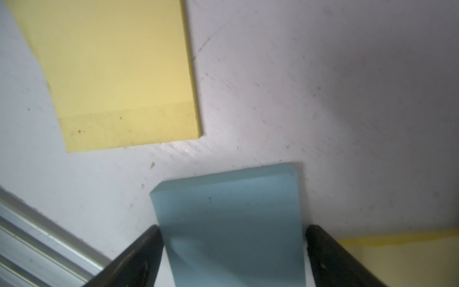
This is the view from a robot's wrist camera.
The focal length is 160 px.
Sideways bump of the yellow sticky note located at (110, 51) with the gripper: trailing edge is right or left, camera view?
Answer:
Right.
If a tool sits on the right side of the yellow sticky note located at (110, 51) in the camera's view and pushes it sideways, will the yellow sticky note located at (110, 51) move away from the gripper?
Answer:
Yes.
If rows were numbered upward starting from the bottom edge, which of the yellow sticky note located at (110, 51) or the light blue sticky note located at (228, 216) would be in a lower-numbered row?
Answer:
The light blue sticky note.
